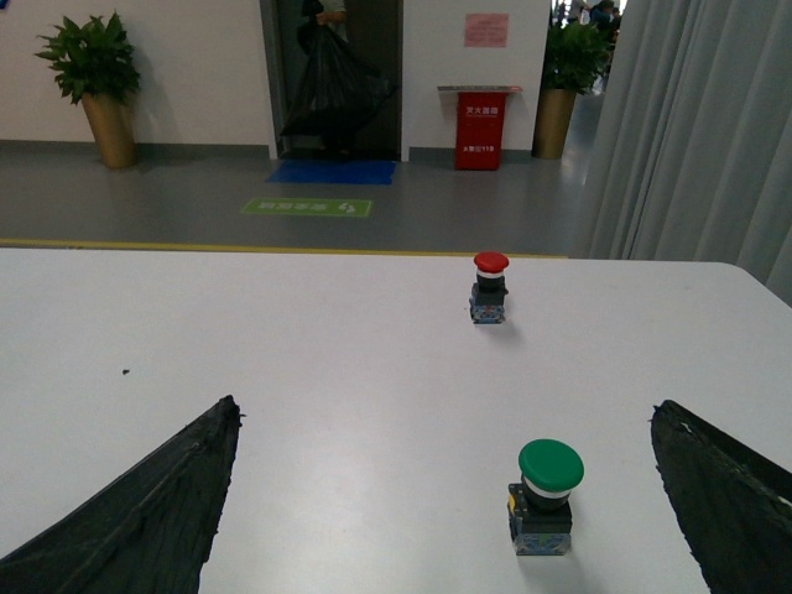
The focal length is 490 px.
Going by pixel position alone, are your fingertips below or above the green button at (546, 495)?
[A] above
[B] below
[A]

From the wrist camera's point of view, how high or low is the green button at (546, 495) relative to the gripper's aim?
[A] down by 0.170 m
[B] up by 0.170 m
[A]

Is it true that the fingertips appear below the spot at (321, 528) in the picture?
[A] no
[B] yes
[A]

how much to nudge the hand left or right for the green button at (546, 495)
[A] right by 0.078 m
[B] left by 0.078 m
[A]

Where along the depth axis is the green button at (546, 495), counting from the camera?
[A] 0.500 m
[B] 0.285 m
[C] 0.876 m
[B]

